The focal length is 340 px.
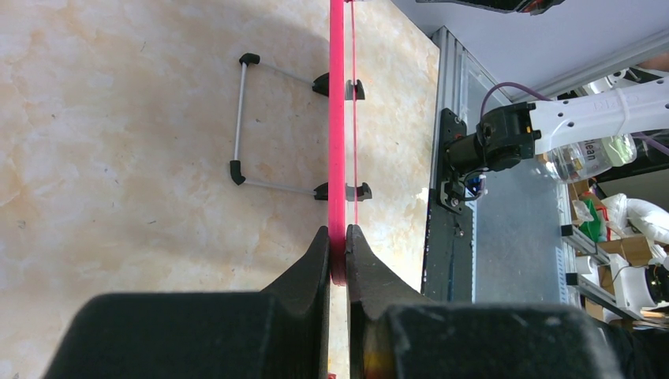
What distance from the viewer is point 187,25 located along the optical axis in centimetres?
35.9

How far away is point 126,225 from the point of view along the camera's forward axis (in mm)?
283

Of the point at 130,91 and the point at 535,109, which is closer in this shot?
the point at 130,91

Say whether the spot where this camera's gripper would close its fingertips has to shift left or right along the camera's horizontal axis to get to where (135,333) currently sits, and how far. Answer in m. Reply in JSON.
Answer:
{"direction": "left", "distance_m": 0.019}

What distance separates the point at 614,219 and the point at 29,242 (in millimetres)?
3472

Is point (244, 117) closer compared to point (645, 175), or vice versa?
point (244, 117)

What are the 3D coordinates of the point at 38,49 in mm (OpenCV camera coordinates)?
(-244, -113, 273)

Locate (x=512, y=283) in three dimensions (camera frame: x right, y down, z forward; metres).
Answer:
(0.335, 0.183, 0.658)

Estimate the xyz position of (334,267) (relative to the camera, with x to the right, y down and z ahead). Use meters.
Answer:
(-0.001, 0.022, 0.096)

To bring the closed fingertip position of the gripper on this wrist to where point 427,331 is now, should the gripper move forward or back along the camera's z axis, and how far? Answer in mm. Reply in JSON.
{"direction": "back", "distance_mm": 118}

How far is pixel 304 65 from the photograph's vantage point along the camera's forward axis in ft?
1.490

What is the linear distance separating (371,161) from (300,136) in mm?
119

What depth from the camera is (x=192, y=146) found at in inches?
13.10

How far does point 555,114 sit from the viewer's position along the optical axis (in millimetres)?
476

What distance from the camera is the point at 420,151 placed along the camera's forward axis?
57.4 cm

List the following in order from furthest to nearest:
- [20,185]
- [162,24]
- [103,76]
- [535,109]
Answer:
[535,109], [162,24], [103,76], [20,185]

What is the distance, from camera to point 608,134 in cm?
46.0

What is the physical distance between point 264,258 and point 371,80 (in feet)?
1.079

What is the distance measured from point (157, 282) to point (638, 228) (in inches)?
131.98

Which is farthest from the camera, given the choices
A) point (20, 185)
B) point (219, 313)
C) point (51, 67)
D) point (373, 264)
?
point (51, 67)

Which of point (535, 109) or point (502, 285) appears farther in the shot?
point (502, 285)

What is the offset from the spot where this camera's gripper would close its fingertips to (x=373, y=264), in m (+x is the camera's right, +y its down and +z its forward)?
(0.010, 0.002, -0.051)

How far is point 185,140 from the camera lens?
1.083 ft

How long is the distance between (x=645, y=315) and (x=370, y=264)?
1.245 m

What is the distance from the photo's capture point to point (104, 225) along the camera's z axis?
0.273m

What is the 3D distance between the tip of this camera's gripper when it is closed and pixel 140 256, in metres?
0.219

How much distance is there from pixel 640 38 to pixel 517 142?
0.470m
